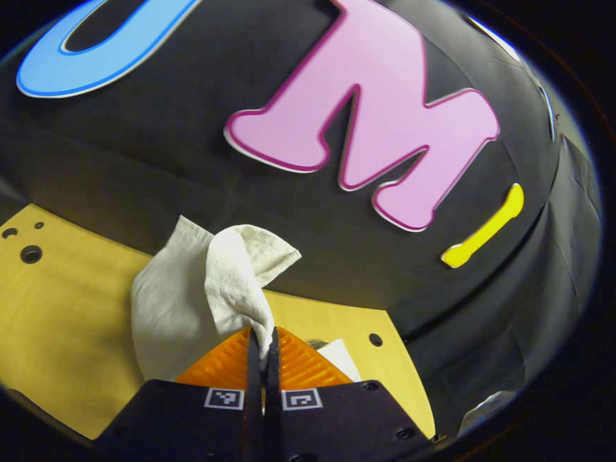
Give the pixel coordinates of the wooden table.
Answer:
(41, 310)

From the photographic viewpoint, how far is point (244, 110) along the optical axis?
0.185m

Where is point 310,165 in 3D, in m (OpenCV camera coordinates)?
(0.005, -0.084, 0.245)

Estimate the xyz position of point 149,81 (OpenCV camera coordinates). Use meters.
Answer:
(-0.147, -0.175, 0.133)

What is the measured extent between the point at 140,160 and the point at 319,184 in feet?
0.733

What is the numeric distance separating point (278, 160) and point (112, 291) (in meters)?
0.363

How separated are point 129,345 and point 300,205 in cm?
34.3

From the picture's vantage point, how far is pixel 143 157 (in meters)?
0.196

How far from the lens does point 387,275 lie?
47.1 centimetres

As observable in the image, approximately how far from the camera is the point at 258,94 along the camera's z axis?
0.176m

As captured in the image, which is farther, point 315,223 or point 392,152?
point 315,223

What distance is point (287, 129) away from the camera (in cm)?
20.9

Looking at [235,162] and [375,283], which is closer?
[235,162]

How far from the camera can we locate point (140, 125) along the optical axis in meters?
0.166

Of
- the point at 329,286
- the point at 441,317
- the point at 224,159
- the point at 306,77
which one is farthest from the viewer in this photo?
the point at 441,317

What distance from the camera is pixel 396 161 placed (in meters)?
0.256

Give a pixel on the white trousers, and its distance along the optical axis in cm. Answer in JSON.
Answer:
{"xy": [209, 289], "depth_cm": 13.5}

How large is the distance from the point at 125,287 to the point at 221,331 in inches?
12.19

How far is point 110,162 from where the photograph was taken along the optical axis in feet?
0.608
